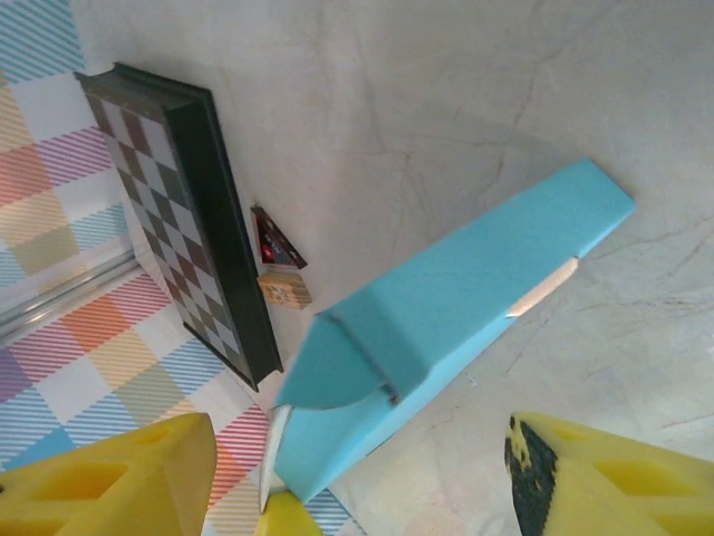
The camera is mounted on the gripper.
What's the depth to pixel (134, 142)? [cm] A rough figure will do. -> about 40 centimeters
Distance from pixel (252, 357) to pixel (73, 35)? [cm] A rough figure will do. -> about 42 centimeters
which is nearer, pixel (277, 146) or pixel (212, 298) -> pixel (277, 146)
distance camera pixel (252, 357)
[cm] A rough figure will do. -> about 52 centimeters
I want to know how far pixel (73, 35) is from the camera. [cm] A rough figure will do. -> about 49 centimeters
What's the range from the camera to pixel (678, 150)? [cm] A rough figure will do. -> about 15 centimeters
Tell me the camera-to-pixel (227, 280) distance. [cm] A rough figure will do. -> about 44 centimeters
